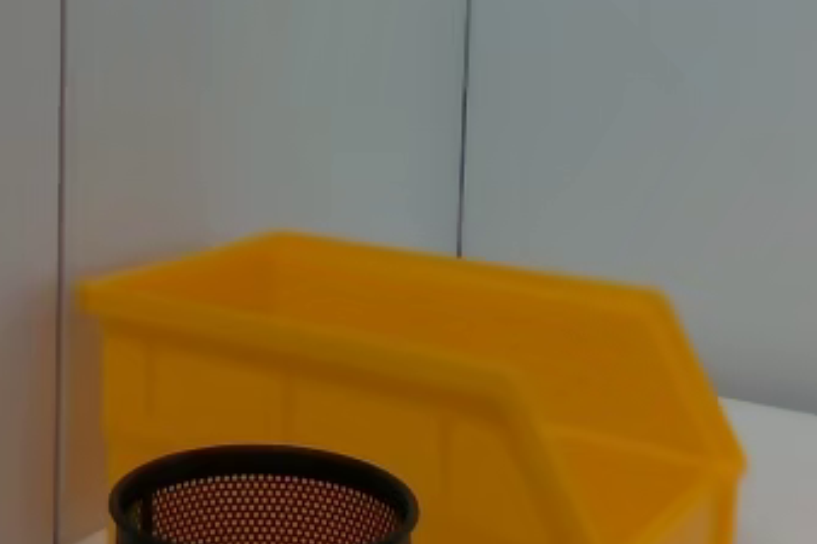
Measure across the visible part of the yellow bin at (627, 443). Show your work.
Actual size ≈ 23.5 cm
Edges: (104, 401), (732, 499)
Size in the image = sqrt((732 - 104)^2 + (499 - 401)^2) = 636 px
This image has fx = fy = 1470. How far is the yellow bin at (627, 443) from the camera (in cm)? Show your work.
Distance from the camera = focal length * actual size / size in the image = 1470 * 23.5 / 636 = 54.3 cm
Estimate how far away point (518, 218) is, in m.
0.93
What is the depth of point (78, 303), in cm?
60.5
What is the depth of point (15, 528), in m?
0.58
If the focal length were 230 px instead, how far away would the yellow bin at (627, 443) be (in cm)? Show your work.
Distance from the camera = focal length * actual size / size in the image = 230 * 23.5 / 636 = 8.5 cm
